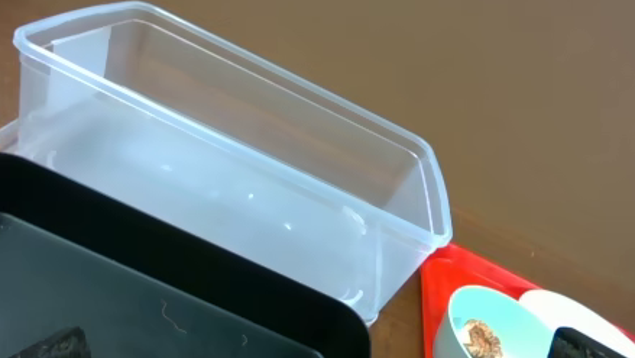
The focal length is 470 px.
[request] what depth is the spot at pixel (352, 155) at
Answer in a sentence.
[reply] It's about 0.476 m away.
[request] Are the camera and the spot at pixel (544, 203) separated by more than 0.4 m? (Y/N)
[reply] Y
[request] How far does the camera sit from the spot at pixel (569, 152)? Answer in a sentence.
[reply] That's 0.587 m.
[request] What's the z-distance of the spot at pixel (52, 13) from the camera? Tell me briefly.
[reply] About 0.590 m from the camera.
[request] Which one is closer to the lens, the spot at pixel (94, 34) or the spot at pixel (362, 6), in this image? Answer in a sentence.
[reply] It looks like the spot at pixel (94, 34) is nearer.
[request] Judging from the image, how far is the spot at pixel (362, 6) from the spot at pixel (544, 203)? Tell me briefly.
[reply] Straight line: 0.352 m.
